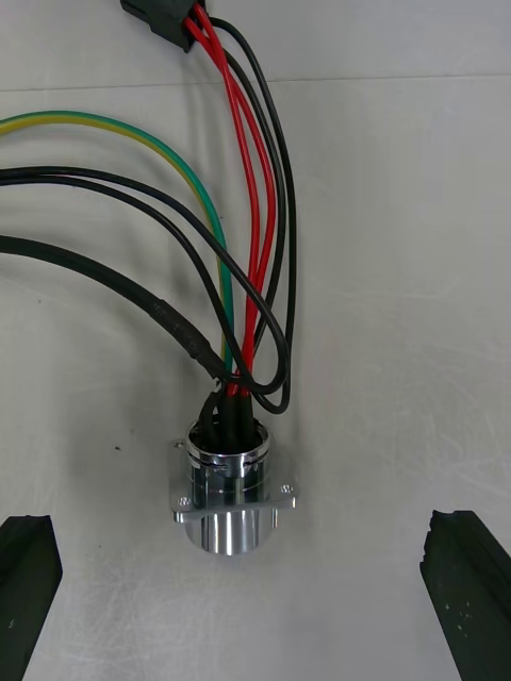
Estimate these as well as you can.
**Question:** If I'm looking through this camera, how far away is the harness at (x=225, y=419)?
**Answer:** Its depth is about 103 millimeters.

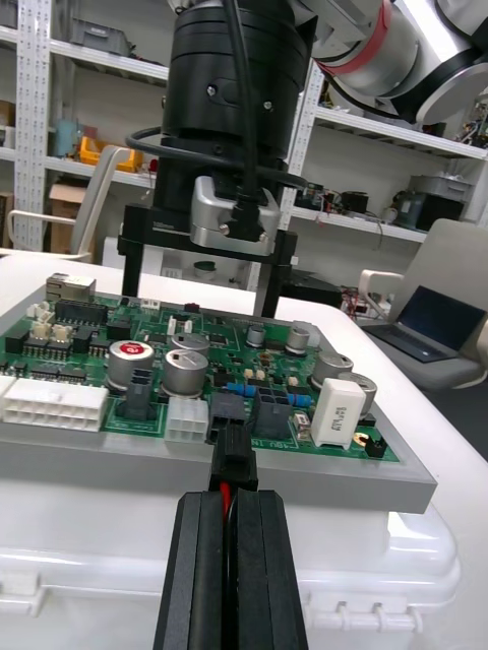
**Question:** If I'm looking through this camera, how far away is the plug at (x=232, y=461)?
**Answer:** Its depth is about 113 millimeters.

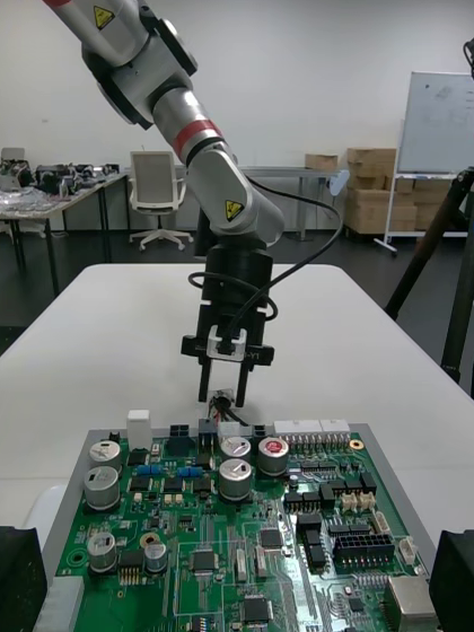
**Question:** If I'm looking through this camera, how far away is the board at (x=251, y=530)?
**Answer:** Its depth is about 221 millimeters.

